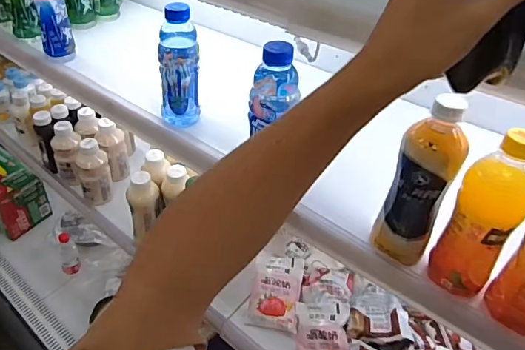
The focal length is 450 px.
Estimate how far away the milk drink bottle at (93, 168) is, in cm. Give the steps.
Endpoints: (87, 138), (99, 206)
True size ≈ 15.7 cm
Apparent size = √((99 − 87)² + (206 − 138)²) = 69 px
Distance from the camera = focal length × true size ÷ apparent size = 450 × 15.7 ÷ 69 = 102.4 cm
